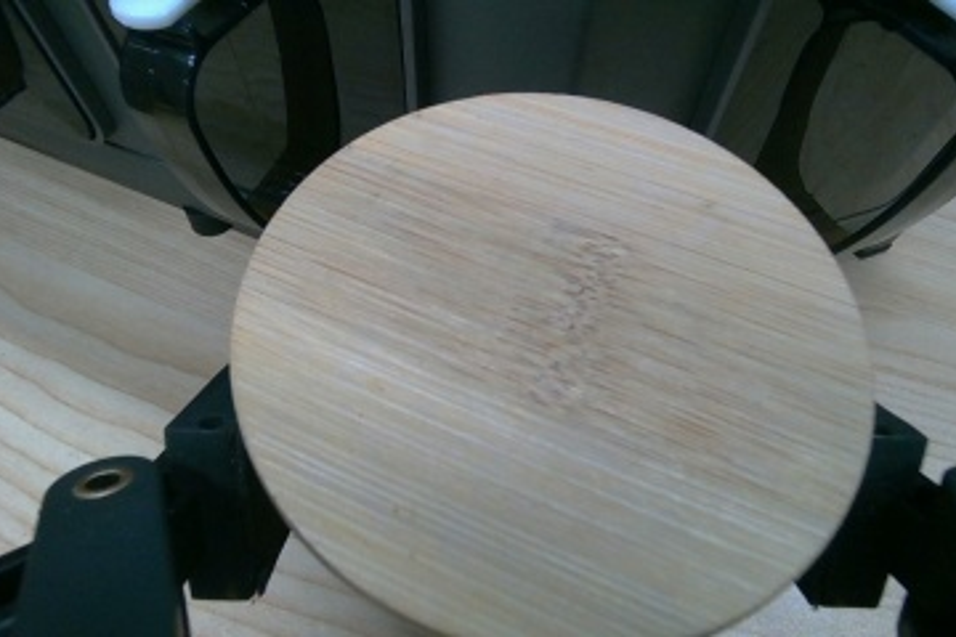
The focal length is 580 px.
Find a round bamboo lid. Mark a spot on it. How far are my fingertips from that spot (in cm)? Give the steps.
Where the fingertips would meet: at (506, 351), depth ≈ 11.2 cm
Round bamboo lid: at (551, 359), depth ≈ 6.7 cm
Ahead = object depth - fingertip depth = 6.7 - 11.2 = -4.5 cm
Right of the fingertips ≈ 0.2 cm
Down from the fingertips ≈ -0.2 cm
Straight-line distance = sqrt(ahead^2 + right^2 + down^2) = sqrt((-4.5)^2 + 0.2^2 + (-0.2)^2) = 4.5 cm
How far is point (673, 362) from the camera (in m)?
0.07
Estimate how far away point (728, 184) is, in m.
0.07
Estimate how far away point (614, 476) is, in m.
0.06
